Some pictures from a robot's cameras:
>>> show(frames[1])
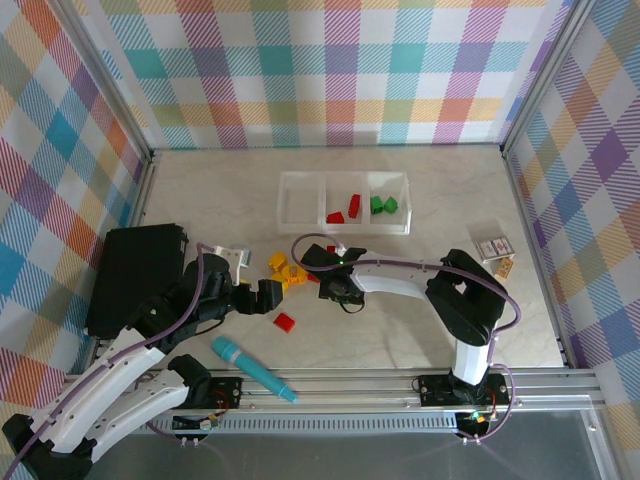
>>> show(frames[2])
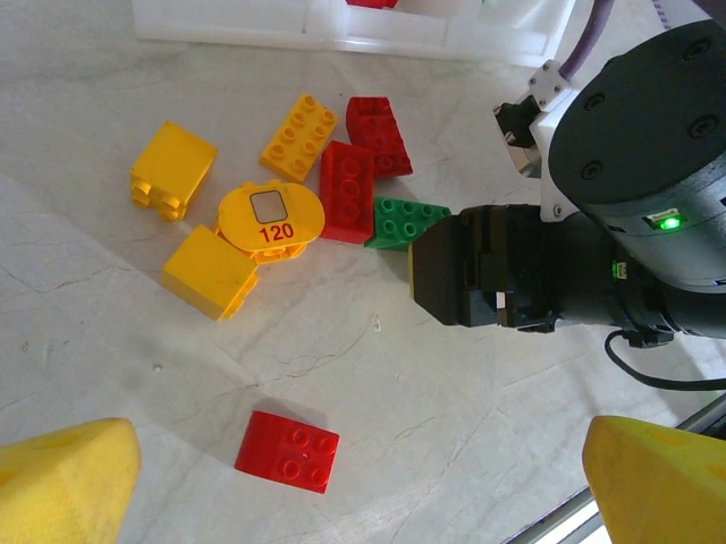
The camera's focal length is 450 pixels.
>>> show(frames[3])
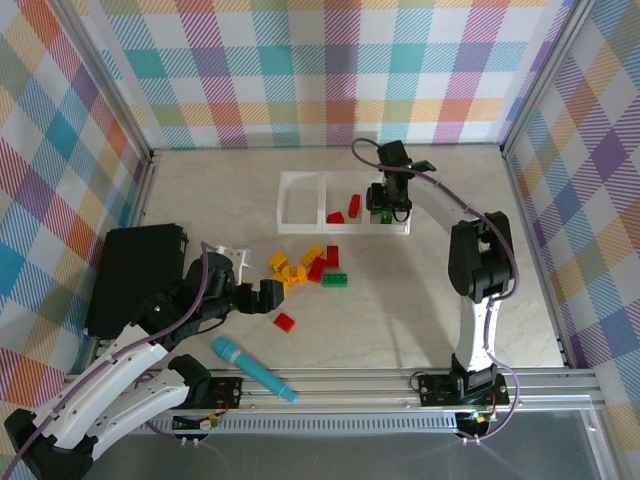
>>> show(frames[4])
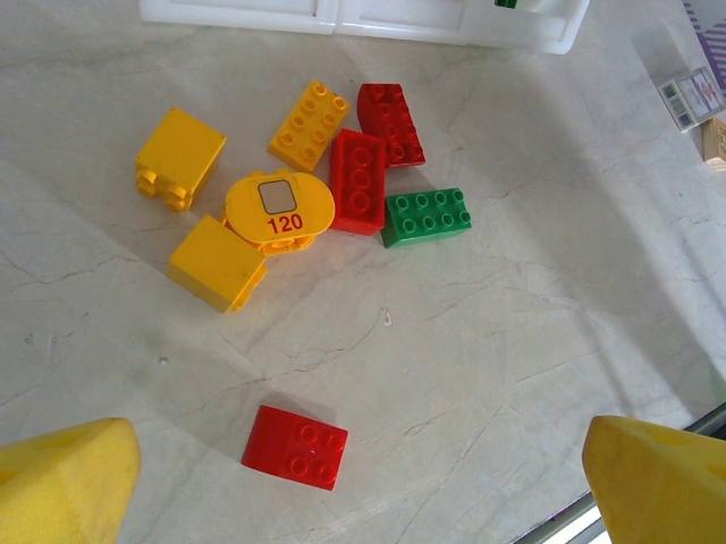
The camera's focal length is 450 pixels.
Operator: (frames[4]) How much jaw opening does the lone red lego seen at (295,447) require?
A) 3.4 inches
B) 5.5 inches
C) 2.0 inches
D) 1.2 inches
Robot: D
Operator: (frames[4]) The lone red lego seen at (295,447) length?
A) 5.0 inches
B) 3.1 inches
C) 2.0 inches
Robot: C
